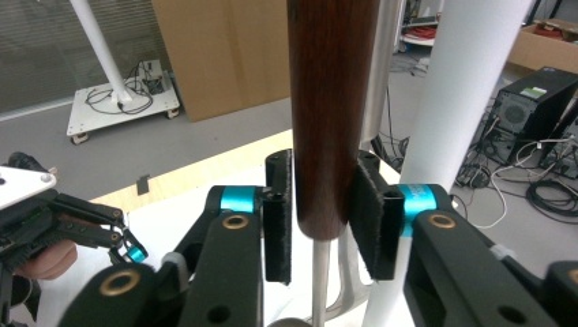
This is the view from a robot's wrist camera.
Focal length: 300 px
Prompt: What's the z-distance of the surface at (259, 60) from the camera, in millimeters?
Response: ~1863 millimeters

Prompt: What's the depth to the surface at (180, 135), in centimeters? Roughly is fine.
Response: ~182 centimeters

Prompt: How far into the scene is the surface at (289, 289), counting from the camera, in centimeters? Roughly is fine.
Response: ~39 centimeters

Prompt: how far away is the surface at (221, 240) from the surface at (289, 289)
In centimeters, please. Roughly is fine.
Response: ~36 centimeters

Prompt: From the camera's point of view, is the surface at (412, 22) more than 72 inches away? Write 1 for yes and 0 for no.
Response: 1

